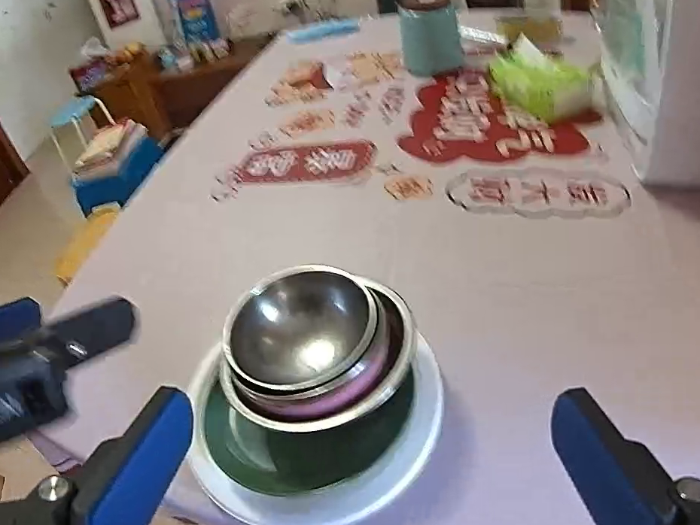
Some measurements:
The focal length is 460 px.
is a 23cm opening between the fingers too small for the steel bowl at <305, 325>?
no

In the image, does the steel bowl at <305, 325> appear up or down from the white plate at <322, 511>?
up

The white plate at <322, 511> needs to end up where the green plate at <276, 464> is; how far left/right, up/down and forward/back should it go by the camera's axes?
left 3.4cm; up 3.3cm; forward 1.2cm

